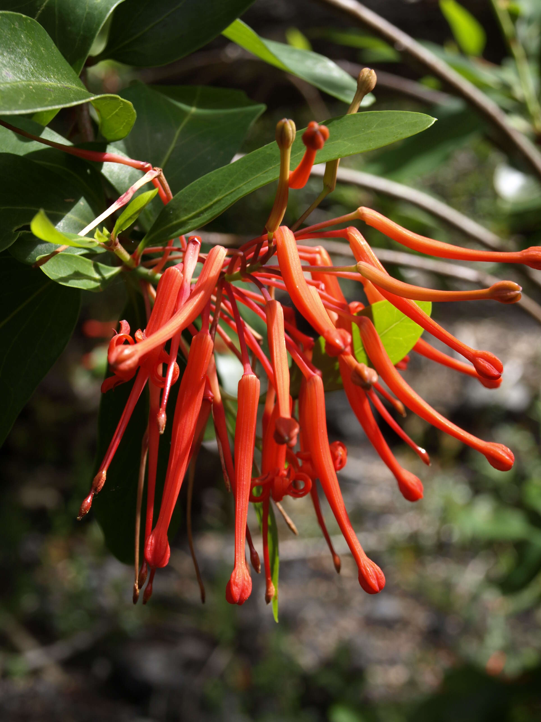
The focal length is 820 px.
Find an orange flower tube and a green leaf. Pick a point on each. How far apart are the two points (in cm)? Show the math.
Orange flower tube: at (179, 443), depth ≈ 11.2 cm
Green leaf: at (268, 169), depth ≈ 11.5 cm
Gap in the image plane ≈ 4.0 cm
Depth gap = 11.5 − 11.2 = 0.3 cm
Straight-line distance = √(gap in the image plane² + depth gap²) = √(4.0² + 0.3²) = 4.0 cm
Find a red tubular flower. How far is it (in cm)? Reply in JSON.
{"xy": [142, 377], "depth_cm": 11.6}
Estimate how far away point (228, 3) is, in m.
0.140
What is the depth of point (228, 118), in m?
0.160
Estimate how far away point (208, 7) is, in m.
0.140
